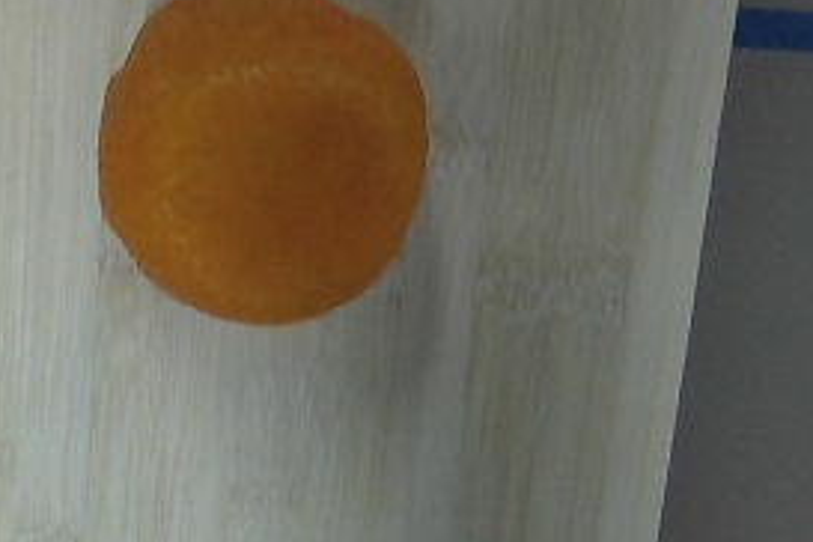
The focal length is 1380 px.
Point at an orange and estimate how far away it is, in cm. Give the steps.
Pixel: (263, 114)
Endpoints: (103, 130), (421, 176)
Apparent size = √((421 − 103)² + (176 − 130)²) = 321 px
True size ≈ 6.3 cm
Depth = focal length × true size ÷ apparent size = 1380 × 6.3 ÷ 321 = 27.1 cm
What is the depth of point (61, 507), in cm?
31.8
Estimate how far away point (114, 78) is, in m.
0.289
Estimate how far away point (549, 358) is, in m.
0.309
